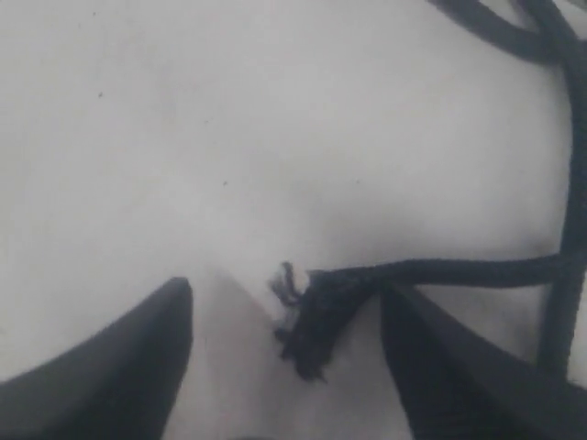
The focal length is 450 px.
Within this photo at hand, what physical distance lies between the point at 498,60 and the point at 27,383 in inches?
5.18

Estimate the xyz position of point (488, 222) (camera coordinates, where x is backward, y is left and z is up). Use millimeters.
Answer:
(-122, -53, -6)

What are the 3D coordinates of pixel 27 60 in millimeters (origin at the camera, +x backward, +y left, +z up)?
(-164, 95, 50)

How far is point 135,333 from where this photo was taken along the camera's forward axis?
86 mm

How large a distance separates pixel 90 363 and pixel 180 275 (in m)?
0.065

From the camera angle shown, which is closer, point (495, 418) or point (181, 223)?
point (495, 418)

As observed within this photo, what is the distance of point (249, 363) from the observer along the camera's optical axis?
0.131m

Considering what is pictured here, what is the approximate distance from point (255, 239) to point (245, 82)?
0.164 feet

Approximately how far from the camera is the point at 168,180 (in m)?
0.144

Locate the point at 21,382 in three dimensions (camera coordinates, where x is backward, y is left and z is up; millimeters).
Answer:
(-66, 39, -27)

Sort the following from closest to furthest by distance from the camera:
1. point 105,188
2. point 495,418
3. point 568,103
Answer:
point 495,418, point 568,103, point 105,188

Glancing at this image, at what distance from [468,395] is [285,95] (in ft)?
0.316

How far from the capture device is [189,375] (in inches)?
5.28

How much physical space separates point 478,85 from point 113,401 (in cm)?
11.7

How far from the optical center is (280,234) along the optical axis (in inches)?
5.26

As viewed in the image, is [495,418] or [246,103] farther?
[246,103]

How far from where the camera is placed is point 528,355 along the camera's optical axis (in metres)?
0.116

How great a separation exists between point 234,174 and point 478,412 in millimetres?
93

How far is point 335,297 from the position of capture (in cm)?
12.7

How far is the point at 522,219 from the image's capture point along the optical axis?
120mm

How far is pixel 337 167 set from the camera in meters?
0.132

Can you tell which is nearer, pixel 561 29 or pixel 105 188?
pixel 561 29

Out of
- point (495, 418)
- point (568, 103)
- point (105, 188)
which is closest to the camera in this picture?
point (495, 418)
